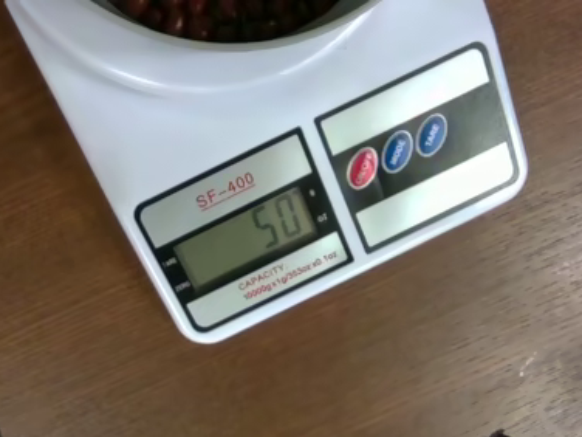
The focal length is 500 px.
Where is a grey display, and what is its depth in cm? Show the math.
Position in the image: (273, 225)
Endpoints: (184, 268), (307, 210)
Size in the image = √((307 - 184)² + (268 - 210)²) = 136 px
Physical size ≈ 5.1 cm
Distance from the camera = focal length × physical size / size in the image = 500 × 5.1 / 136 = 18.8 cm
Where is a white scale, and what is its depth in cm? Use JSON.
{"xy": [294, 157], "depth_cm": 18.3}
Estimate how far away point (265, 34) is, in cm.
18.9
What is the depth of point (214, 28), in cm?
18.8
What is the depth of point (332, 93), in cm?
17.8
